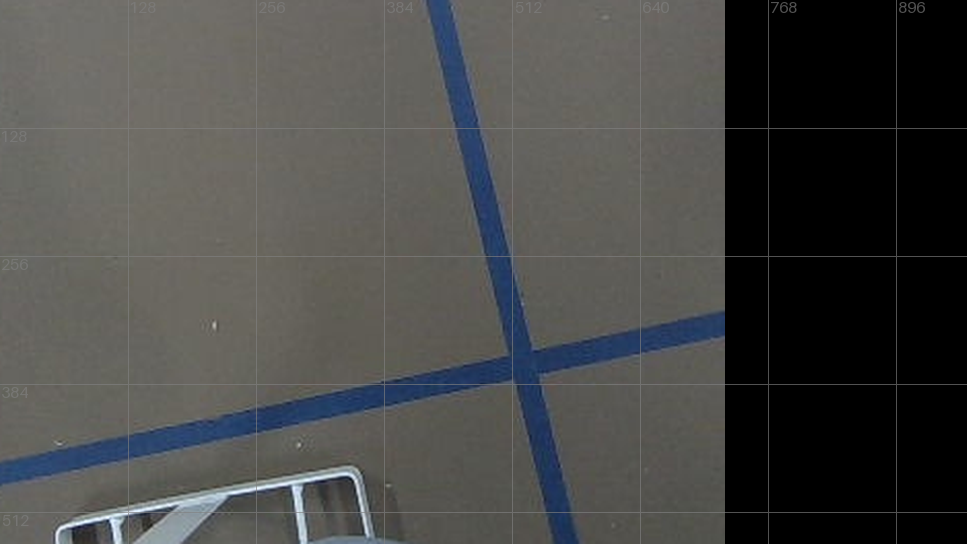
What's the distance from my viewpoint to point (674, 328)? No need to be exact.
403 mm
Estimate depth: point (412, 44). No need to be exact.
413 mm
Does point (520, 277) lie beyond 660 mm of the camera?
no
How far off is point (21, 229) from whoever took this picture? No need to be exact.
428 mm
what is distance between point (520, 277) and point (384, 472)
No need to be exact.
101 mm
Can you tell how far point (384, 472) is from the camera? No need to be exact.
412 mm
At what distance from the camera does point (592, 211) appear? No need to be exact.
406 mm
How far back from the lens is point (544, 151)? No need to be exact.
408 mm
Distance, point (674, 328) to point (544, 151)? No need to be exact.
90 mm
